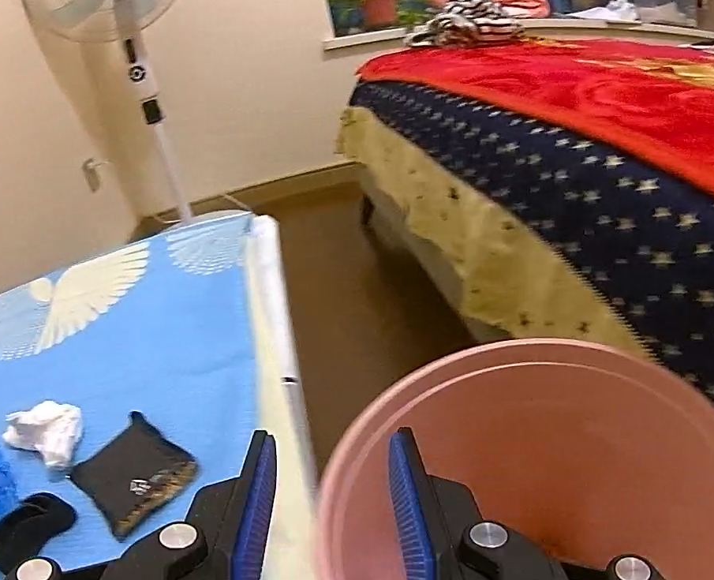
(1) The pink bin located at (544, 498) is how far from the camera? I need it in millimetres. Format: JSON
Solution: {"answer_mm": 359}
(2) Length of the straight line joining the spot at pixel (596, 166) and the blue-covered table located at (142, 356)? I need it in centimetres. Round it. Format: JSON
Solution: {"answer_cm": 38}
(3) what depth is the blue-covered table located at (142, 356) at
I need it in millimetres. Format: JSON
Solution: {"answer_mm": 370}
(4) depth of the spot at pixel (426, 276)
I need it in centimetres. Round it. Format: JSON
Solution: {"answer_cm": 111}
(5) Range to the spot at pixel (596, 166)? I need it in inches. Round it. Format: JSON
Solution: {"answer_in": 12}
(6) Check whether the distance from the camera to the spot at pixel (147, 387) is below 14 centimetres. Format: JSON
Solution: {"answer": false}
